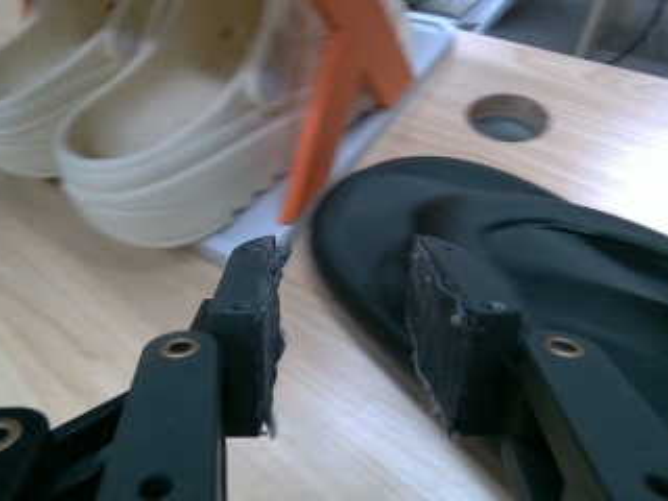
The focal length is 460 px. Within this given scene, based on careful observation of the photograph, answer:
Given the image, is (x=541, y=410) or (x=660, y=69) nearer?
(x=541, y=410)

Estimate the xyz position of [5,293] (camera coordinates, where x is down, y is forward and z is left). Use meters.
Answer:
(0.023, 0.230, 0.175)

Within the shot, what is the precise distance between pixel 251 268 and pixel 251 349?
1.9 cm

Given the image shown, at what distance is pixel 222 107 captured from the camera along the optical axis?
7.93 inches

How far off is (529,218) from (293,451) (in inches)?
4.89

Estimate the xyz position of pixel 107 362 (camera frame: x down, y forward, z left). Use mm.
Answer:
(51, 203, 104)

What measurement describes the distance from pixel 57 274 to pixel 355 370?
16.8 centimetres

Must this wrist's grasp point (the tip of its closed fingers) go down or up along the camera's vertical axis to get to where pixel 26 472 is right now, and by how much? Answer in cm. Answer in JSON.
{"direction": "down", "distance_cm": 1.9}

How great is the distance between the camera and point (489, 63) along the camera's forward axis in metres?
0.327

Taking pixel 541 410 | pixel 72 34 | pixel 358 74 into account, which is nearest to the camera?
pixel 541 410

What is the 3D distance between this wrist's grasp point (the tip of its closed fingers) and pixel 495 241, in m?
0.085

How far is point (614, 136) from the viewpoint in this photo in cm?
27.2

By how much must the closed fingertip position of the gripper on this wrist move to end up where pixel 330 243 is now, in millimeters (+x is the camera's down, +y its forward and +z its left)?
(-10, 96, 4)

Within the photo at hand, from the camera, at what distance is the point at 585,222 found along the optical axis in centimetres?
16.3

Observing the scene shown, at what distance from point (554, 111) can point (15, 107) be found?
1.017 ft

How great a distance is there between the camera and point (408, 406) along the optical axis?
183mm

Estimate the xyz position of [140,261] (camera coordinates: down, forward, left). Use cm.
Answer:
(0.6, 23.7, 10.3)

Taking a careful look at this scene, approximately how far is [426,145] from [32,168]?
23.2cm

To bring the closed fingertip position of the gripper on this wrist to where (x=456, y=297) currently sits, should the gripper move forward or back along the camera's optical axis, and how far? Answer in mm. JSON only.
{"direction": "back", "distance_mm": 31}

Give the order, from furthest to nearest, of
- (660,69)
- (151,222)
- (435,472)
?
(660,69) → (151,222) → (435,472)

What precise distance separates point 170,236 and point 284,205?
0.057 meters

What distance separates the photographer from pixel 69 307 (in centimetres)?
22.2

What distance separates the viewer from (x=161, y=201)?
19.7 centimetres

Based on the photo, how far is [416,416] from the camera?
0.180 m

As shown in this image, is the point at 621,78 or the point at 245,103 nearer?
the point at 245,103

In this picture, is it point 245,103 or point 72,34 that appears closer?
point 245,103

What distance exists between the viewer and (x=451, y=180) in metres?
0.226
